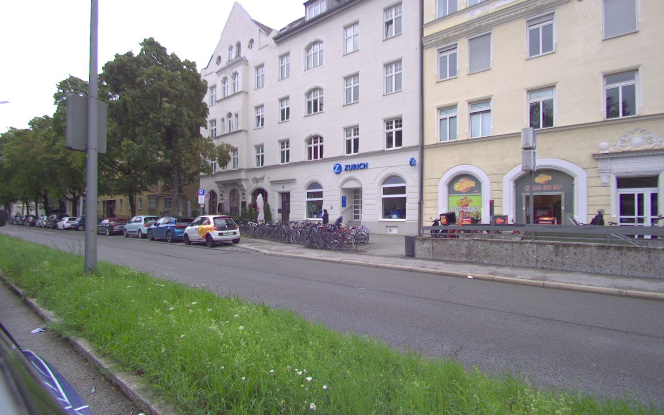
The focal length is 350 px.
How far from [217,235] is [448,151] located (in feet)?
43.3

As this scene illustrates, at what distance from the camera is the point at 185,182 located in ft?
140

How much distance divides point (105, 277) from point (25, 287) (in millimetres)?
1158

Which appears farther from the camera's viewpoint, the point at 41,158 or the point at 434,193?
the point at 41,158

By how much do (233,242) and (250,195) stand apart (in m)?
13.8

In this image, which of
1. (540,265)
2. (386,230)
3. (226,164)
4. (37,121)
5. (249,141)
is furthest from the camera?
(37,121)

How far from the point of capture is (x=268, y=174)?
29708 mm

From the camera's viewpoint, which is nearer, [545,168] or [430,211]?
[545,168]

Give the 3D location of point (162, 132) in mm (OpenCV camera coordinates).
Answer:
(-13984, -6138, 29391)

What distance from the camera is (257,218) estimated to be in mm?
28084

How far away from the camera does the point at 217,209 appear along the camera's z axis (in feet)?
115

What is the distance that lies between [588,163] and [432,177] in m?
7.24

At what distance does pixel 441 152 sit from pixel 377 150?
4283 mm

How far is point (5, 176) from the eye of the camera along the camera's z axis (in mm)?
49423

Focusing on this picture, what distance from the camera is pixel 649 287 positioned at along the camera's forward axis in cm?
701

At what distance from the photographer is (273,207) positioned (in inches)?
1152

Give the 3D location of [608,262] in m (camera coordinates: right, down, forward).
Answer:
(6.73, 1.31, 8.26)

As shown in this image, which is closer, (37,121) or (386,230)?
(386,230)

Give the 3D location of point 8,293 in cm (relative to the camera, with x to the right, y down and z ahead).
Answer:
(-584, 155, 633)

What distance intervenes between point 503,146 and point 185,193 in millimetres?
40438

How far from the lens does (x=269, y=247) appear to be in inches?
652

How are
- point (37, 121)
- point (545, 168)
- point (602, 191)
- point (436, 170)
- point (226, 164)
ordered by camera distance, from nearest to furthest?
point (602, 191) < point (545, 168) < point (436, 170) < point (226, 164) < point (37, 121)

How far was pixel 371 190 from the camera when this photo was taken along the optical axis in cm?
2272
